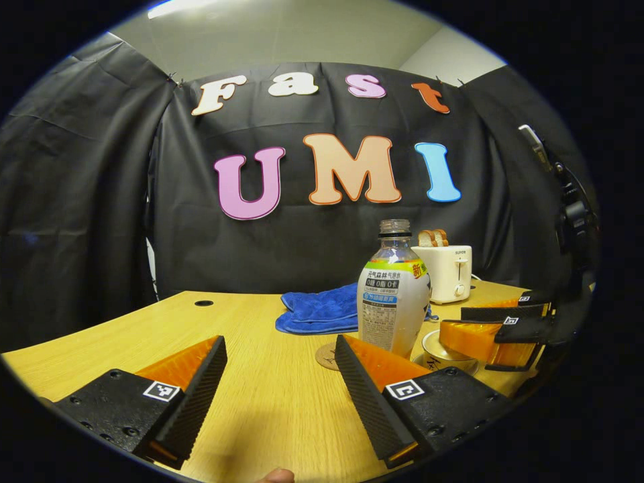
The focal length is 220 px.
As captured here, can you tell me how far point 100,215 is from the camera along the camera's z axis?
45.0 centimetres

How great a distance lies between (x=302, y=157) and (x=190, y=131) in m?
0.508

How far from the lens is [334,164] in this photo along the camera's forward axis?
744 mm

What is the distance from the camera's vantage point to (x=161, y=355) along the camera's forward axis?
8.47 inches

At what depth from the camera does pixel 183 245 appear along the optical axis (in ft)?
2.167

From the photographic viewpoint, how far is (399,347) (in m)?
0.158

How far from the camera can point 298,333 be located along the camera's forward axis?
1.200 ft

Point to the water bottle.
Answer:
(392, 292)

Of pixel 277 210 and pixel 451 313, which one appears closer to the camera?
pixel 451 313

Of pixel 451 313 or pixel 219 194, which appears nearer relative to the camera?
pixel 451 313

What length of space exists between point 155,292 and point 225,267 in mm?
319

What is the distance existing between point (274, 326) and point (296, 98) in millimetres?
1012

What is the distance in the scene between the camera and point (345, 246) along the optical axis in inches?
30.02

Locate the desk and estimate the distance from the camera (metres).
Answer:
(254, 376), 0.216 metres

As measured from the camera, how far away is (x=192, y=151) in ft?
2.204

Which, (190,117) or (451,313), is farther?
(190,117)

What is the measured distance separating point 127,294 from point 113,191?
0.454 metres

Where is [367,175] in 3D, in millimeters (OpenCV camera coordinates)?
(179, -280, 767)

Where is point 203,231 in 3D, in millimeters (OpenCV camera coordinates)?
(-422, -42, 685)
